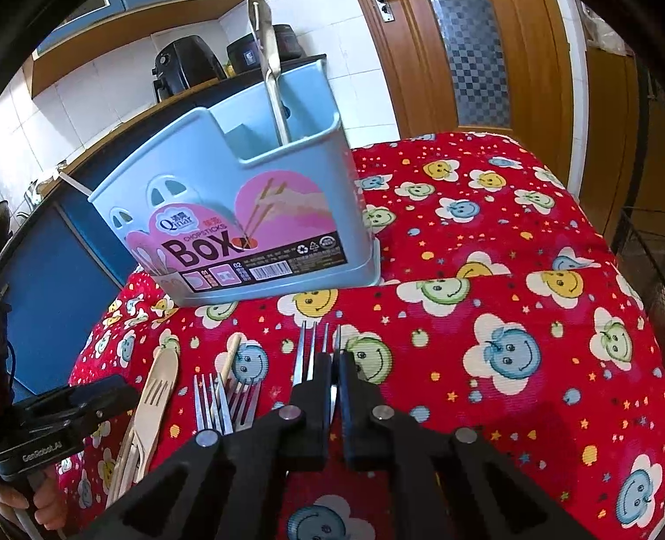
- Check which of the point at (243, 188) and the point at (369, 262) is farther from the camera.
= point at (369, 262)
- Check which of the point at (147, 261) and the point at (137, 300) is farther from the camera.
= point at (137, 300)
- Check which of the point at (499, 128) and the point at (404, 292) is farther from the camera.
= point at (499, 128)
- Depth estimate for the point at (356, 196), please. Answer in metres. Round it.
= 0.15
